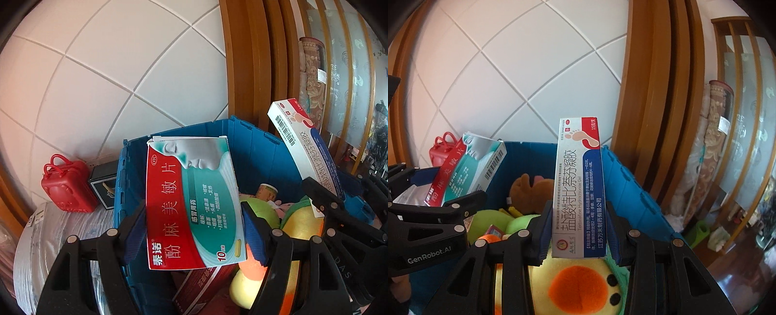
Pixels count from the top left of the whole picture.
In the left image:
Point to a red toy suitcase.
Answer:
(67, 184)

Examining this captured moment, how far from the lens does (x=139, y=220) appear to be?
90mm

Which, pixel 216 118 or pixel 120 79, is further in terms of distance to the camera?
pixel 216 118

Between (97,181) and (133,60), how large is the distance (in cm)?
51.5

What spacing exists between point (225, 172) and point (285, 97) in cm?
80.0

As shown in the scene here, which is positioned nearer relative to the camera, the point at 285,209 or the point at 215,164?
the point at 215,164

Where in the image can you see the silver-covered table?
[58, 229]

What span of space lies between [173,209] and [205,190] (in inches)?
1.10

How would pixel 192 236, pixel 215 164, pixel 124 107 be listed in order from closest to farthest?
pixel 192 236, pixel 215 164, pixel 124 107

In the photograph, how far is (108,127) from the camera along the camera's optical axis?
0.586m

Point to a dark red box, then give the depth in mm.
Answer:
[201,288], 135 mm

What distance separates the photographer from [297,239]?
68mm

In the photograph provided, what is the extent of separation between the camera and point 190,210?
0.340 ft

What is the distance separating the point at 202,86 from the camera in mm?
644

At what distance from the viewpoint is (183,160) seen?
0.121 metres

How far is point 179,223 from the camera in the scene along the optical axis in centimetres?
10.0

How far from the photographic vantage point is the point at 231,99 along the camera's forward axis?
631mm

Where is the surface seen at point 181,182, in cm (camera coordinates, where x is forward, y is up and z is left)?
(11.3, -1.5, 0.9)

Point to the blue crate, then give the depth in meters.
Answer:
(256, 150), 0.430 meters

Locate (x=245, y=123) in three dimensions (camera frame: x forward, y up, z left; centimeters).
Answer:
(46.0, 13.4, -17.3)

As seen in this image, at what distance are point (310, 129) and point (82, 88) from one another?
2.455 ft
